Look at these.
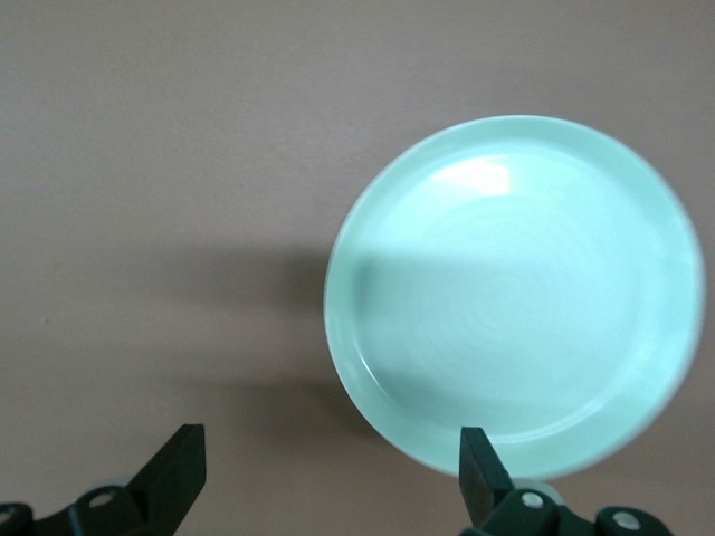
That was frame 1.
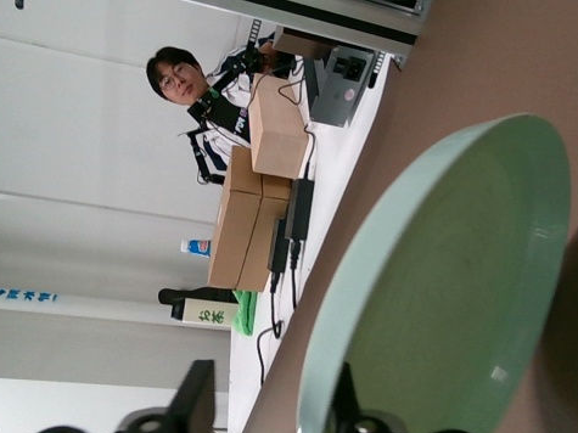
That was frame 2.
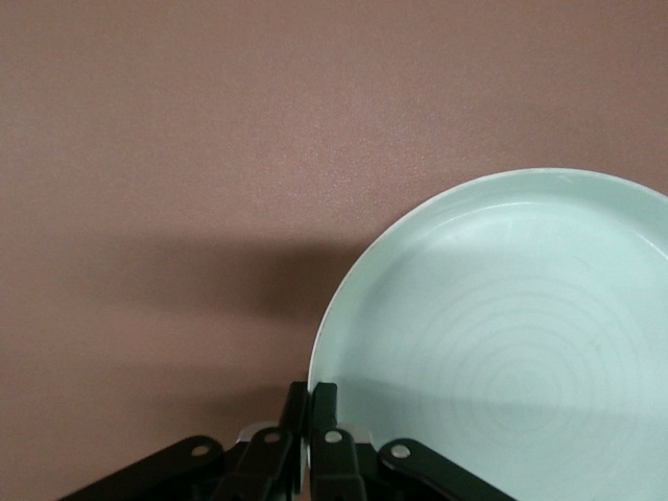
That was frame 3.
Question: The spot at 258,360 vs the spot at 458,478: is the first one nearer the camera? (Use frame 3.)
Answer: Nope

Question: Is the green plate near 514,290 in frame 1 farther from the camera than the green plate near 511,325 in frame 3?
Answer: Yep

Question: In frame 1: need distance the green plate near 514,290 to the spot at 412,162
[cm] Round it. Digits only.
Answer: 9

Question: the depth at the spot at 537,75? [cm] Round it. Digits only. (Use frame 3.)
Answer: 16

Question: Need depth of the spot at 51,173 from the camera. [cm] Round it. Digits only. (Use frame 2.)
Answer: 239

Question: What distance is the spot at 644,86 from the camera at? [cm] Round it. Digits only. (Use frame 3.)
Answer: 16

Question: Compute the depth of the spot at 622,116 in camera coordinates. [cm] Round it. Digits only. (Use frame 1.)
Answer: 22

